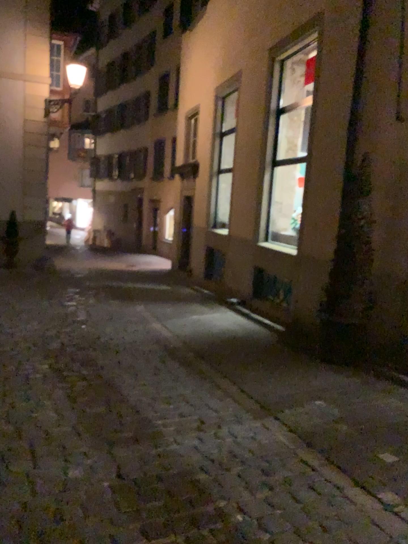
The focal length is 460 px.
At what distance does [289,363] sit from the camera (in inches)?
186

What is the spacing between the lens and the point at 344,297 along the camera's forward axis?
4.75 metres

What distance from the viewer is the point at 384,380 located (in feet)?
13.9

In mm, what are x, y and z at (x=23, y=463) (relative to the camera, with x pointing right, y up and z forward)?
(-982, -1077, 2486)

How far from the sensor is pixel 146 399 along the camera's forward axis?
11.7 feet

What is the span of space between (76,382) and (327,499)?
2.19m

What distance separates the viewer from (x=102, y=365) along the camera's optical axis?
4293mm

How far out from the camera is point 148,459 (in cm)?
267

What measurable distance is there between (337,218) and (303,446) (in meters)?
2.56

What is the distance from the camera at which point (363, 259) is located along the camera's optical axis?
15.5ft

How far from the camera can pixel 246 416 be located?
3.43 meters

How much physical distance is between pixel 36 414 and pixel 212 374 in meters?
1.77

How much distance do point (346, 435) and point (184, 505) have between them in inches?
55.6

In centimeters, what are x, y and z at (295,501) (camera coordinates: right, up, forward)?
(48, -123, 238)

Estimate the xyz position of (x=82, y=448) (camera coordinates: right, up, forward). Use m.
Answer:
(-0.72, -1.09, 2.71)

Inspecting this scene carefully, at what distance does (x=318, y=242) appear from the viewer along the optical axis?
499 cm

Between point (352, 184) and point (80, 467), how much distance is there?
366 cm
